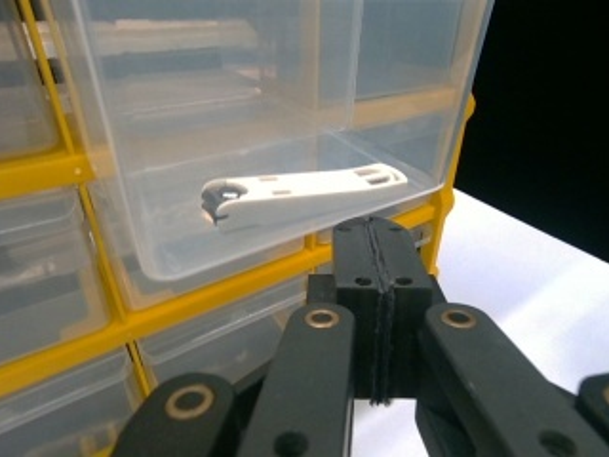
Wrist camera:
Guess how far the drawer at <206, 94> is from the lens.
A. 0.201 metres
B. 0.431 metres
A
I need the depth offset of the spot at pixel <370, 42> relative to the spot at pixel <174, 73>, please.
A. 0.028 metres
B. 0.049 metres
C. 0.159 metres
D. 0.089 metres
B
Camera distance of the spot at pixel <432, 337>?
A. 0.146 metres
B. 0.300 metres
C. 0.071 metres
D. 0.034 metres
C
